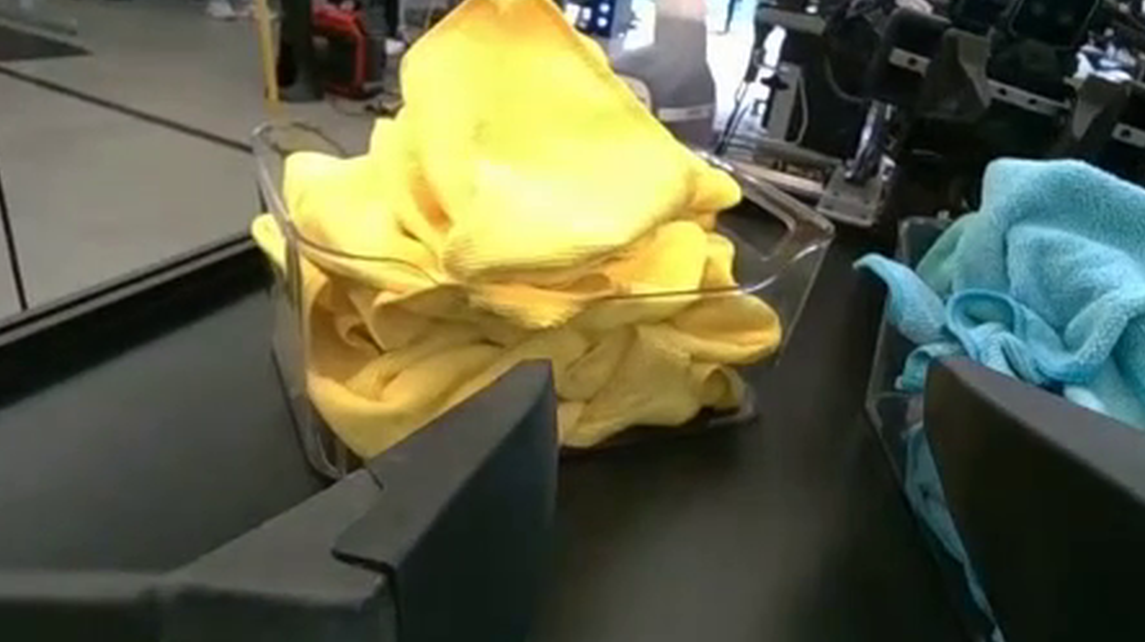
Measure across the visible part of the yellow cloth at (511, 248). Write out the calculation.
Actual span ≈ 19.0 cm
Edge pixels: (443, 22), (570, 444)
Apparent span = √((570 − 443)² + (444 − 22)²) = 441 px
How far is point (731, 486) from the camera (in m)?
0.383
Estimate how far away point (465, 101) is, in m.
0.328
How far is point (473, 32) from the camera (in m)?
0.336
